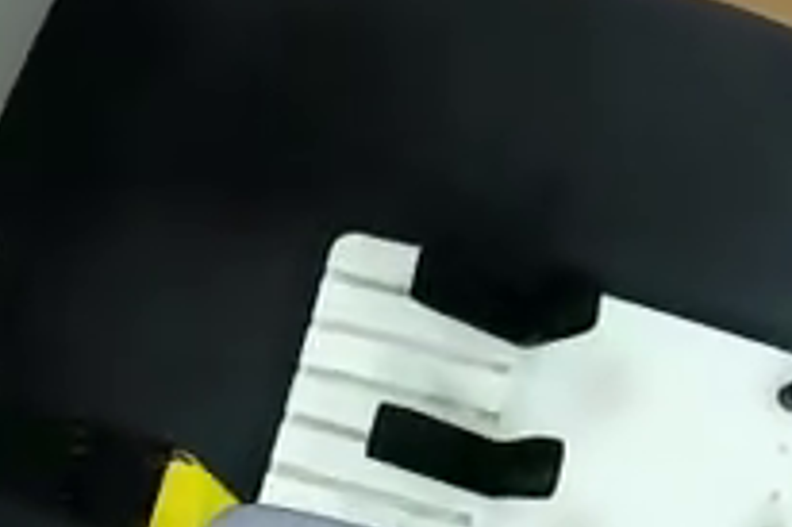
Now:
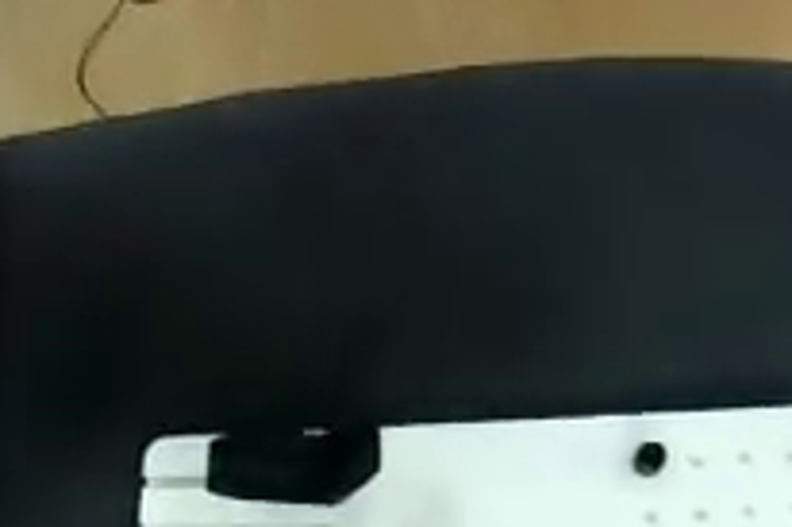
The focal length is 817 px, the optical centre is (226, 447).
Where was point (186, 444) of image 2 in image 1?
[380, 246]
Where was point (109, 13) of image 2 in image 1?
out of view
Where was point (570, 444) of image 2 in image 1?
[737, 360]
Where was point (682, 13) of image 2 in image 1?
[791, 5]
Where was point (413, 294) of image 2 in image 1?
[614, 177]
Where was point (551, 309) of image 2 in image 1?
[732, 236]
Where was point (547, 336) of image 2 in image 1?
[725, 258]
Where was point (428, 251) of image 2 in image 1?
[634, 144]
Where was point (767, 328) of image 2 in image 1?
out of view
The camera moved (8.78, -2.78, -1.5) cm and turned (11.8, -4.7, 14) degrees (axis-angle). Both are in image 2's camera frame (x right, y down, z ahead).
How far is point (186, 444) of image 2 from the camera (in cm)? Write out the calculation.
Same point in image 1: (380, 246)
Lens distortion: small
With the camera's turn undone = (380, 246) rotated by (-11.8, 4.7, -14) degrees = (411, 376)
Parallax in x = 411 − 186 = 225 px
Pixels from centre = 411 − 226 = 185 px
Depth = (focal length × move right − pixels from centre × move ahead) / parallax = (817 × 8.78 − 185 × (-1.5)) / 225 = (7173.26 − (-277.5)) / 225 = 7450.76 / 225 = 33.1 cm
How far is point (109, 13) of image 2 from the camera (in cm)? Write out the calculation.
Same point in image 1: out of view, so can't triangulate
Depth ≈ 157.3 cm
